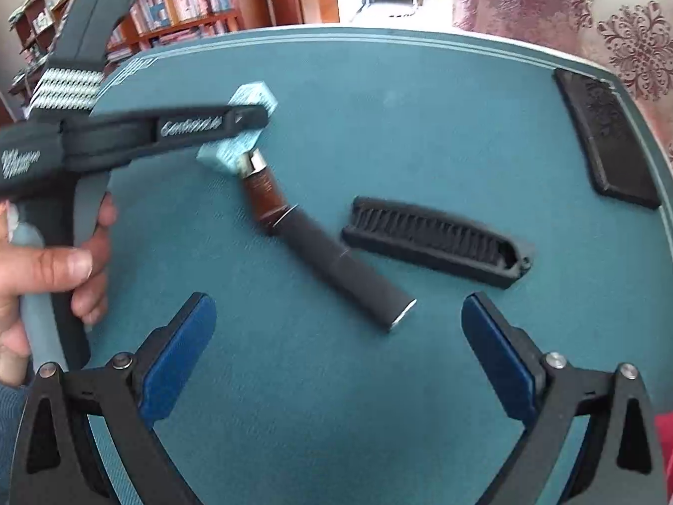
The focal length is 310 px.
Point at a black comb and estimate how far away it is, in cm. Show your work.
Location: (419, 236)
Edge pixels: (431, 268), (446, 213)
Apparent size = sqrt((446 - 431)**2 + (268 - 213)**2) = 57 px
True size ~ 2.7 cm
Depth = focal length * true size / apparent size = 310 * 2.7 / 57 = 14.7 cm
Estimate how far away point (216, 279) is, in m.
0.154
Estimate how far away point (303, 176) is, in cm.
18.7
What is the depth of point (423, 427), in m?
0.101
